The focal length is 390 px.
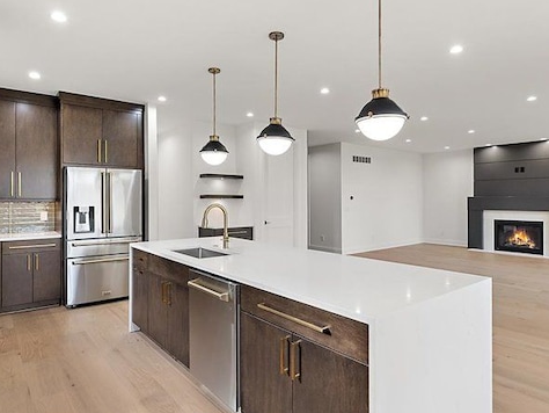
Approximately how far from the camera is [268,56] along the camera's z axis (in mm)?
3452

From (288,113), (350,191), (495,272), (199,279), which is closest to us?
(199,279)

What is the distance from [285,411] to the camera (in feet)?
6.35

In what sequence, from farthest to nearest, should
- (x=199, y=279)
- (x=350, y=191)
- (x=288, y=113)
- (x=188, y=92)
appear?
1. (x=350, y=191)
2. (x=288, y=113)
3. (x=188, y=92)
4. (x=199, y=279)

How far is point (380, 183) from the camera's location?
32.1 ft

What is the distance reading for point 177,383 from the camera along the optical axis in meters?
2.79

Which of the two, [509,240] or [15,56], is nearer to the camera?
[15,56]

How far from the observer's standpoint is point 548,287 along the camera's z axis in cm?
573

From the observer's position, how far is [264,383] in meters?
2.07

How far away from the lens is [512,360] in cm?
320

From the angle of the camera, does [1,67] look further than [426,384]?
Yes

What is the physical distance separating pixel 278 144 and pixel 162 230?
3.97 m

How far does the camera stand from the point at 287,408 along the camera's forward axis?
1.92 meters

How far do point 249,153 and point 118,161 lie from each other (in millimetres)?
2213

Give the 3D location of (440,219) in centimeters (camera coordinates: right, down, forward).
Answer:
(445, 35, 1064)

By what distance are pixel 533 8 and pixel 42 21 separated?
3.37 metres

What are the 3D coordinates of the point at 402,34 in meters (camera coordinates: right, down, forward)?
(0.98, -1.32, 3.01)

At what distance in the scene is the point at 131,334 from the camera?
12.2ft

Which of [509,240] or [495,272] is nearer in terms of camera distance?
[495,272]

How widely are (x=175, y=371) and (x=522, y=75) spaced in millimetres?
4328

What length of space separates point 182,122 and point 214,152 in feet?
10.0

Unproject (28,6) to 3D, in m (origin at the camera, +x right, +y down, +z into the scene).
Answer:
(-1.61, -1.30, 2.51)

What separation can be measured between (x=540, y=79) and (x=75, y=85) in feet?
16.5
